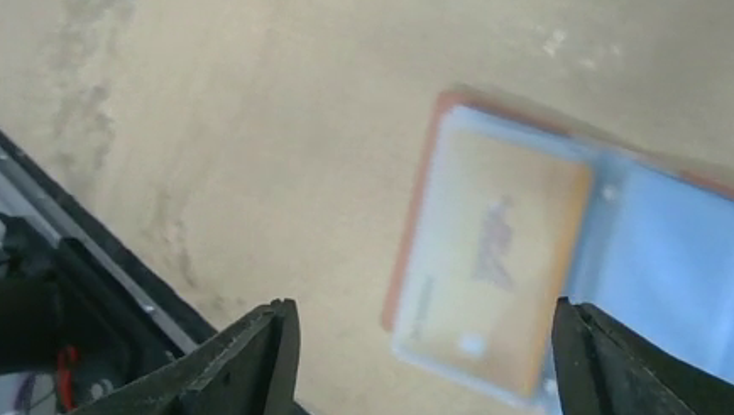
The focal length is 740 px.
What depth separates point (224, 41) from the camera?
0.402 m

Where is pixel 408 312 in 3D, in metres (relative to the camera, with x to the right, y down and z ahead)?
(0.016, 0.039, 0.279)

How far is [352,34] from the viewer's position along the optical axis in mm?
333

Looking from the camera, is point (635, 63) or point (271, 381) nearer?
point (271, 381)

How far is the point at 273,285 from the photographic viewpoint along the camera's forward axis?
0.376m

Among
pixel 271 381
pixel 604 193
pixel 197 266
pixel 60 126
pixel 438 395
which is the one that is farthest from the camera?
pixel 60 126

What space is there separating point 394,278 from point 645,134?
12.9cm

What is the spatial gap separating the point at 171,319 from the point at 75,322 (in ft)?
0.299

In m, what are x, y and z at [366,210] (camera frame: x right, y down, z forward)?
(0.000, 0.001, 0.330)

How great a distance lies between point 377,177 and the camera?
1.066ft

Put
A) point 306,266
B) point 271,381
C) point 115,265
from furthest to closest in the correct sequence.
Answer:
point 115,265, point 306,266, point 271,381

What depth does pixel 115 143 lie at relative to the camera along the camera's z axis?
0.484m

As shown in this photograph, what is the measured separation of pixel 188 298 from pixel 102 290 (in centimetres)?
8.4

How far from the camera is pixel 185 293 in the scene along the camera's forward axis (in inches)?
17.03

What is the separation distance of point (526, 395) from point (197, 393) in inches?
7.50

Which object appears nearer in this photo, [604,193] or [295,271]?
[604,193]

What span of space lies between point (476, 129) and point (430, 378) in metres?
0.108

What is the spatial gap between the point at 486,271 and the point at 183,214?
227mm

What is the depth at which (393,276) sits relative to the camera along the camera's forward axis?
32.3 cm

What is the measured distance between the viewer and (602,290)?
0.238 m

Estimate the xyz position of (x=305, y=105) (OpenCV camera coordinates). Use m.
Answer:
(-0.029, -0.049, 0.357)

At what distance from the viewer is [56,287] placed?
1.670 feet

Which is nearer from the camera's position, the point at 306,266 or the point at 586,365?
the point at 586,365
